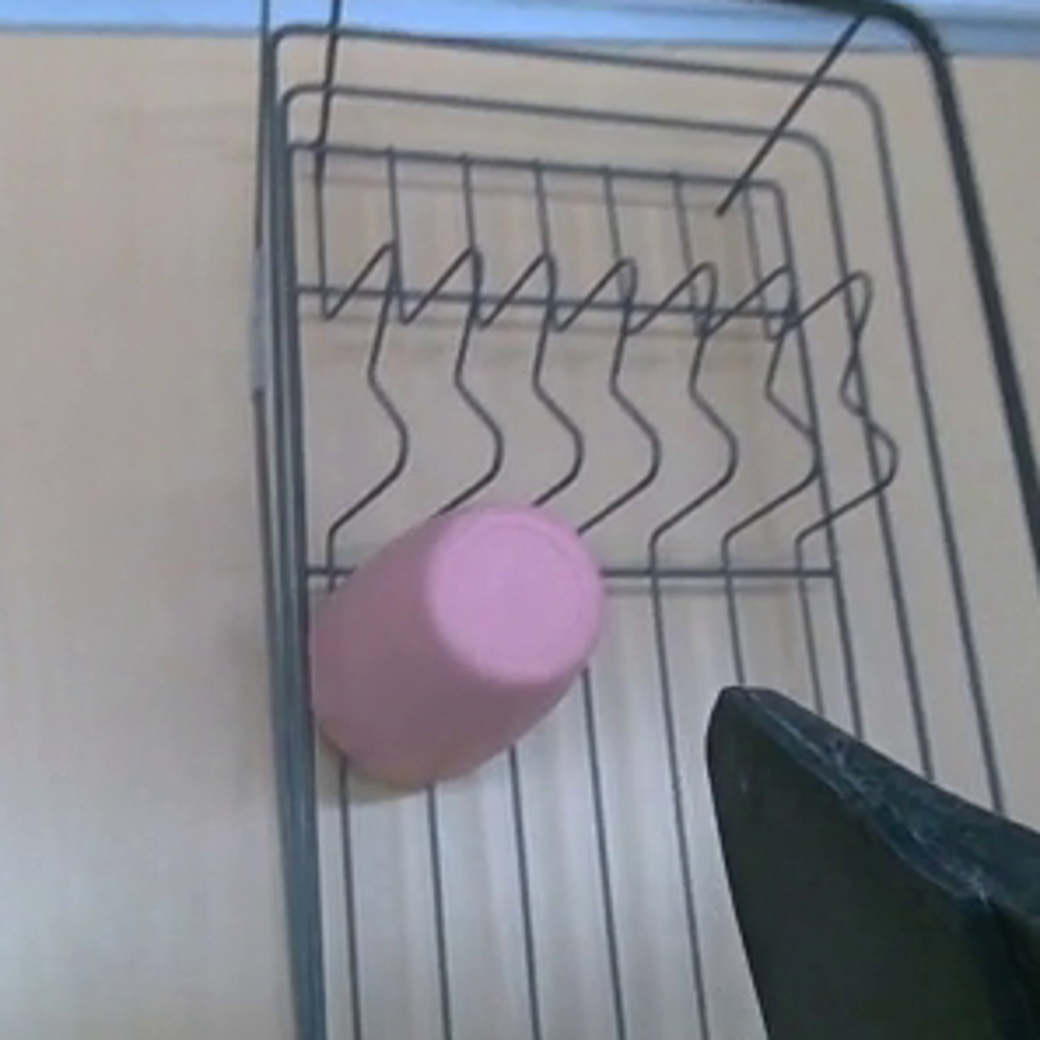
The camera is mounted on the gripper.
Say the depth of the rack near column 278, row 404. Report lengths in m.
0.501 m
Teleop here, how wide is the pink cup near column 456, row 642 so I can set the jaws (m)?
0.066 m
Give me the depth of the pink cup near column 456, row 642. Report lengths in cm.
36.4 cm
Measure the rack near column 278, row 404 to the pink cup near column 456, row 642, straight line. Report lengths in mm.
169 mm
